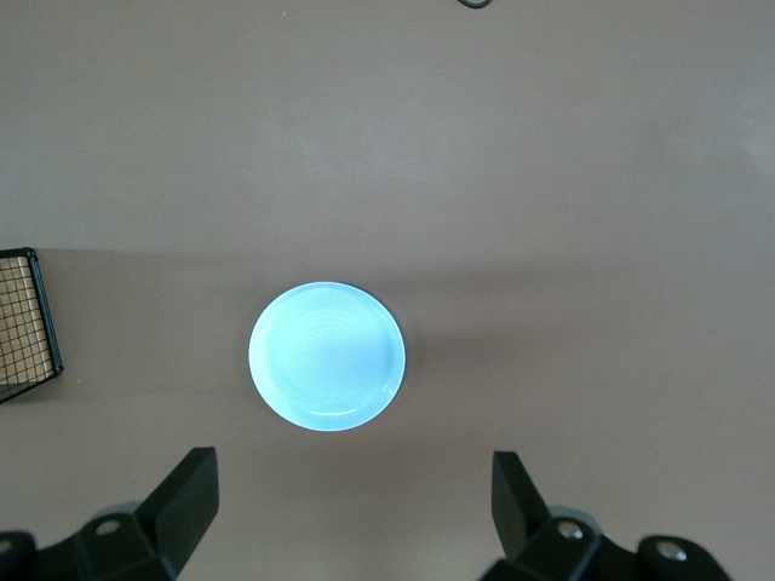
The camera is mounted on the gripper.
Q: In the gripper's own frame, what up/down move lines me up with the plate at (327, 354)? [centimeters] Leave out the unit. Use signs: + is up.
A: -6.3
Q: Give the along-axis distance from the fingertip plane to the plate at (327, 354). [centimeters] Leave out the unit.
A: 40.5
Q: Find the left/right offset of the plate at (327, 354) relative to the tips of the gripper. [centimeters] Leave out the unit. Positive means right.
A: -6.2
